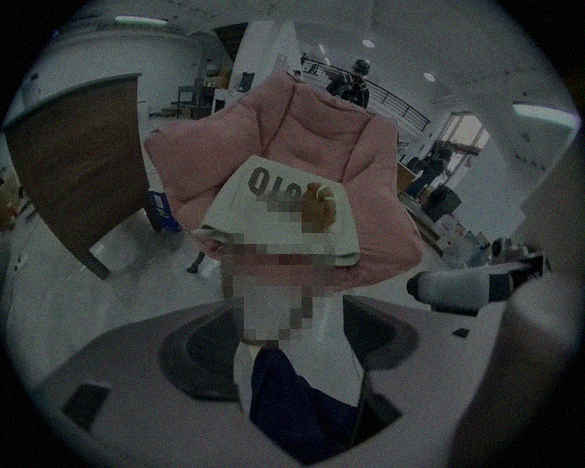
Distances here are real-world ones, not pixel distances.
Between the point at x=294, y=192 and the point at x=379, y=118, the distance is 585 mm.
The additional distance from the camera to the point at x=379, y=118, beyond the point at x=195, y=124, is 240 mm.
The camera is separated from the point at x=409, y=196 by 2824 mm.
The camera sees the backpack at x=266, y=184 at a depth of 326 mm.
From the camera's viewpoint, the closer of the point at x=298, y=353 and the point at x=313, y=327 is the point at x=298, y=353.
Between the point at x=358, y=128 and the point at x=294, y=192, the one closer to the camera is the point at x=294, y=192.
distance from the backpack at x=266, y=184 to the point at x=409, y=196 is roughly 4018 mm
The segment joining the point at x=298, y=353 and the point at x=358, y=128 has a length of 1019 mm.
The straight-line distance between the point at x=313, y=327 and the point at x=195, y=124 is 839 mm.
